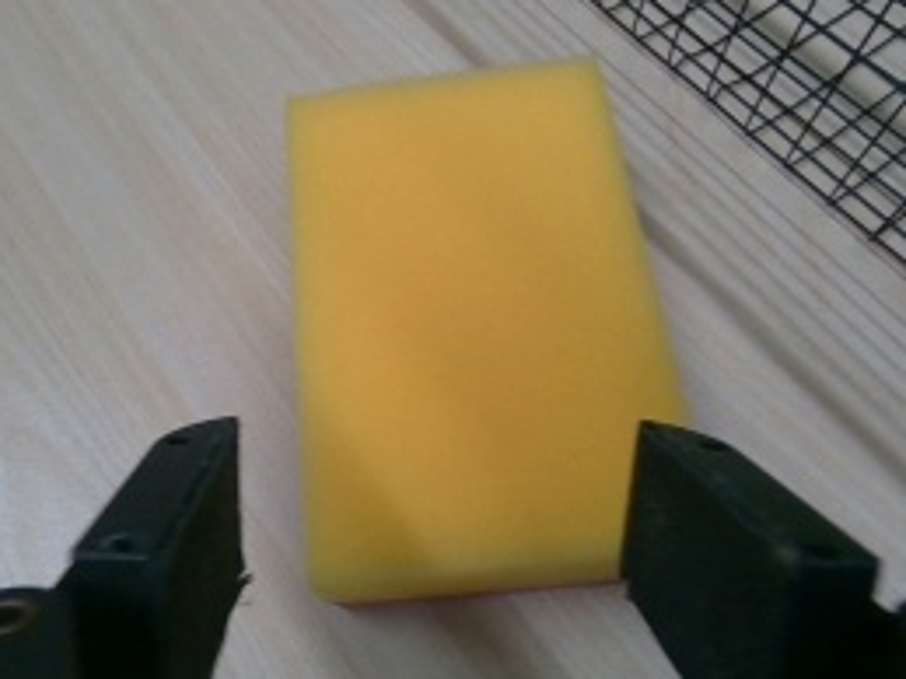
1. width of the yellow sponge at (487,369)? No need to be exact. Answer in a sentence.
Measured across, the yellow sponge at (487,369) comes to 67 mm.
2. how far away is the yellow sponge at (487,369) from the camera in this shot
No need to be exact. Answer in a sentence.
The distance from the camera to the yellow sponge at (487,369) is 140 mm.
